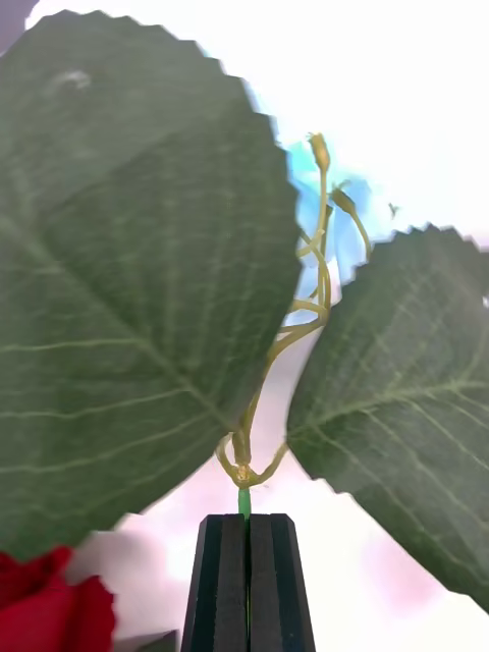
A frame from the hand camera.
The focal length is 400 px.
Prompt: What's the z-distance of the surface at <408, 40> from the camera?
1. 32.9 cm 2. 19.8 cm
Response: 2.

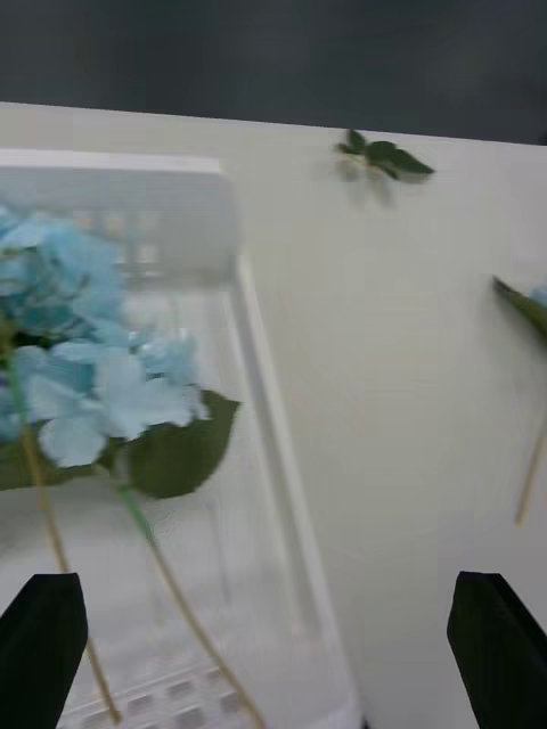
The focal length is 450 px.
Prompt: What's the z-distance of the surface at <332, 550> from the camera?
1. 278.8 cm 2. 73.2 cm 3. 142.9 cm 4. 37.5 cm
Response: 4.

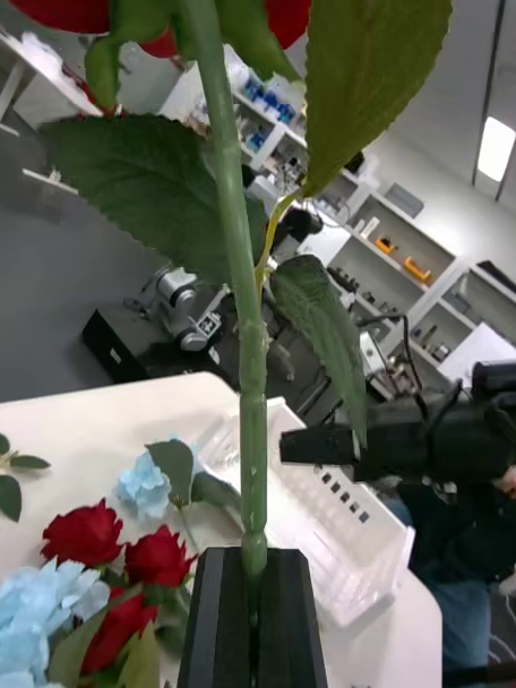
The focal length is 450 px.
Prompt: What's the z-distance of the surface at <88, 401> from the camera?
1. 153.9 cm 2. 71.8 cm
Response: 2.

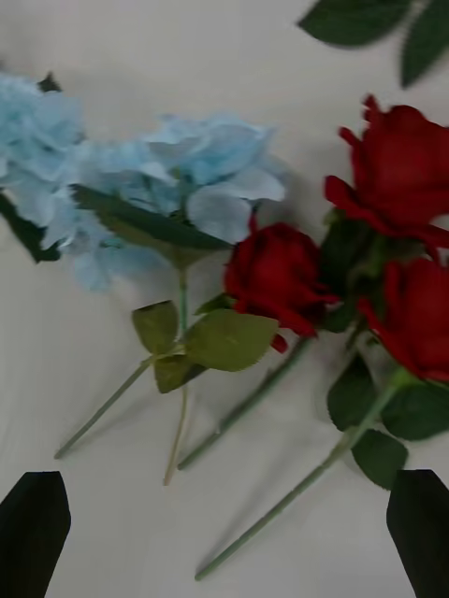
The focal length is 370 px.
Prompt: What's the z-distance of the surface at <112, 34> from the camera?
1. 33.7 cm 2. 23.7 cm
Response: 1.

